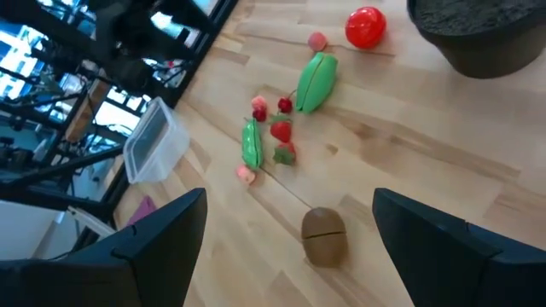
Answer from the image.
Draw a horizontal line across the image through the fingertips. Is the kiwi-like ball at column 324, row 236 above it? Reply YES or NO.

NO

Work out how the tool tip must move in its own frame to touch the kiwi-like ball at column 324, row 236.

1.8 inches right, 5.2 inches down, 5.8 inches forward

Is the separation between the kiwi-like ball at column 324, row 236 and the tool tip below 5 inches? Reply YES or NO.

NO

